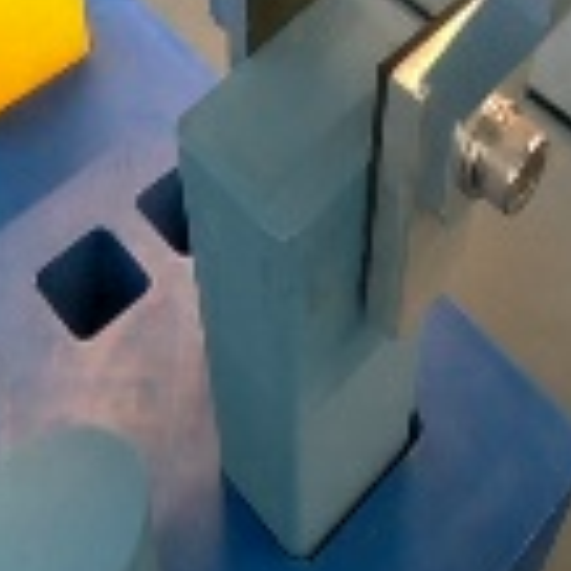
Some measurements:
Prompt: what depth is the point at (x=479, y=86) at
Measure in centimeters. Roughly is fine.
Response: 11 cm

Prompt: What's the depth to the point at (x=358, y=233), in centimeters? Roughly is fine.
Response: 14 cm

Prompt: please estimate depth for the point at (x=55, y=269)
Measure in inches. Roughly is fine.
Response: 8 in

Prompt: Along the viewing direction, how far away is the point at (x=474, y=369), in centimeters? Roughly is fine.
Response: 20 cm

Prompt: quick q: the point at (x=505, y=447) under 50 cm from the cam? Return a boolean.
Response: true

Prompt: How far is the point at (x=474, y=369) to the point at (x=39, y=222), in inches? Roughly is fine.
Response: 5 in

